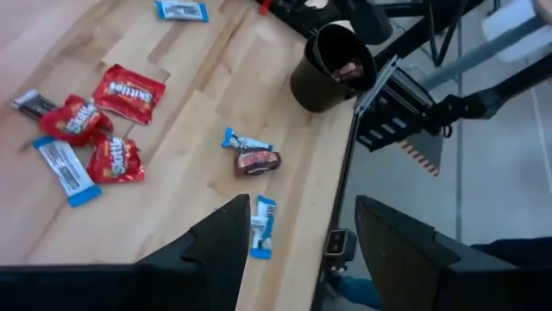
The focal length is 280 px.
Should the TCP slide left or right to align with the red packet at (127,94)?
Left

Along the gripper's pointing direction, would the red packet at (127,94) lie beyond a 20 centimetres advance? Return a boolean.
True

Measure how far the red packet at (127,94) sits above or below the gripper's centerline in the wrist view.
Up by 0.5 centimetres

